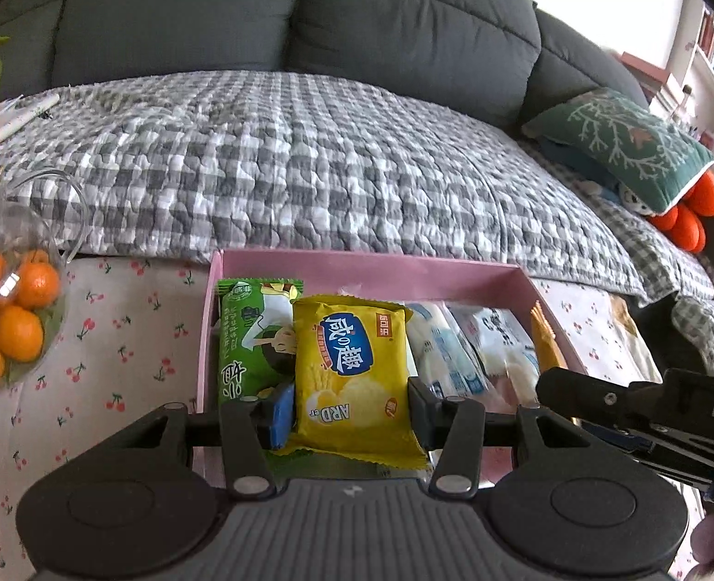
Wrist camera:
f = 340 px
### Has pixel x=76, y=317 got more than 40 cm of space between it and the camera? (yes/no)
No

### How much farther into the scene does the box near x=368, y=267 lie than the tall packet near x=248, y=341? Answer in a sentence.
The box near x=368, y=267 is more remote from the camera than the tall packet near x=248, y=341 by 7.5 cm.

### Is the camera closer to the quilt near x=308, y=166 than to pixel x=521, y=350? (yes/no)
No

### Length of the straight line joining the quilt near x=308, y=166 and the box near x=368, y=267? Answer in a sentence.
In the real scene, the quilt near x=308, y=166 and the box near x=368, y=267 are separated by 9.9 cm, point to point.

